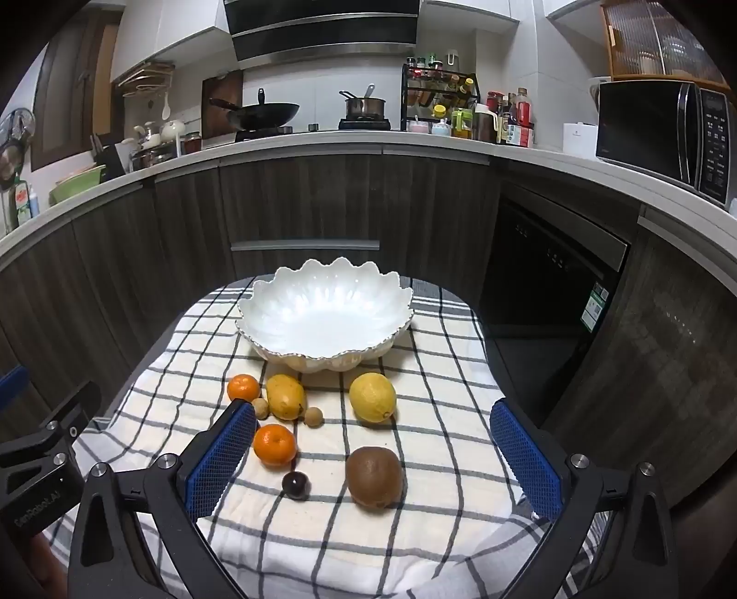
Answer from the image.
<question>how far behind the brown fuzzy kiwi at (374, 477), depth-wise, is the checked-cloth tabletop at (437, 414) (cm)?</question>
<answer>11.4 cm</answer>
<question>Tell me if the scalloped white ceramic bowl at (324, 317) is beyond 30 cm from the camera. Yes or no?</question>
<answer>yes</answer>
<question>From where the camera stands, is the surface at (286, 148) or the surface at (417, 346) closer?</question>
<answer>the surface at (417, 346)</answer>
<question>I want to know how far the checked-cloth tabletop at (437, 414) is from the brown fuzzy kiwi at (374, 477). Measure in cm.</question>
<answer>14.1 cm</answer>
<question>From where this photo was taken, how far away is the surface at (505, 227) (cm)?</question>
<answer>78.8 cm</answer>
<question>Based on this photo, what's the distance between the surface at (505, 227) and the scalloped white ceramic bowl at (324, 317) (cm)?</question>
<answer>64.1 cm</answer>
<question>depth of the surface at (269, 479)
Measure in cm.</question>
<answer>25.6 cm</answer>
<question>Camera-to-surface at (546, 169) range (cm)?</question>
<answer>50.6 cm</answer>
